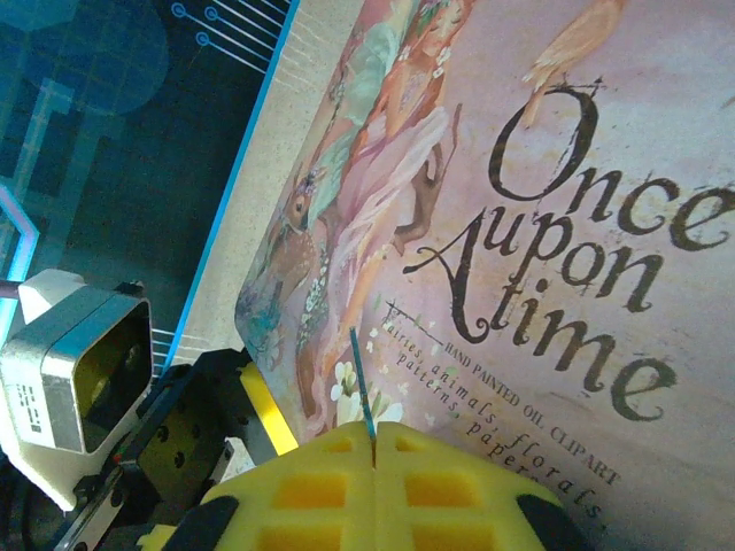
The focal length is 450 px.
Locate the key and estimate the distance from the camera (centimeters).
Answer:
(361, 380), 13.0 centimeters

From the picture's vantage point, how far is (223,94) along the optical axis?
0.672m

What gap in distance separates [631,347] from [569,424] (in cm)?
1.7

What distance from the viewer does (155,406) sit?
19.6 centimetres

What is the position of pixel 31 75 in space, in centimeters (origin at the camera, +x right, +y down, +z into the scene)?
(-42.1, -25.6, 55.6)

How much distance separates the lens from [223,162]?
698 mm

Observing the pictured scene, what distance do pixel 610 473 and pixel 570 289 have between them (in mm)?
32

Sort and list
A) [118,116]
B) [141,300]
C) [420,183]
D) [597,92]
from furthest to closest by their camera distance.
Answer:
[118,116]
[141,300]
[420,183]
[597,92]

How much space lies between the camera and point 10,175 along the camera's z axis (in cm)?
57.0

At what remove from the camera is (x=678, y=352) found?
6.7cm

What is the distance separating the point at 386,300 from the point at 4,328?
2.232 ft

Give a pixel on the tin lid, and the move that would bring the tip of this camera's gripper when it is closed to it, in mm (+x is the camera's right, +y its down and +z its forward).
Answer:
(552, 229), offset (36, -45, -1)

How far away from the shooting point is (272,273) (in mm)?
201

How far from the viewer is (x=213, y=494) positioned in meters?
0.065

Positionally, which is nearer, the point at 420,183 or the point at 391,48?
the point at 420,183

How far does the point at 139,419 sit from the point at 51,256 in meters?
0.540

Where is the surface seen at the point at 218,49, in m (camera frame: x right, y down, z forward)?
(-0.220, -0.338, 0.654)

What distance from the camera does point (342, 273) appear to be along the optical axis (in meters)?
0.154

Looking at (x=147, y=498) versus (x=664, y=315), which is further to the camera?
(x=147, y=498)
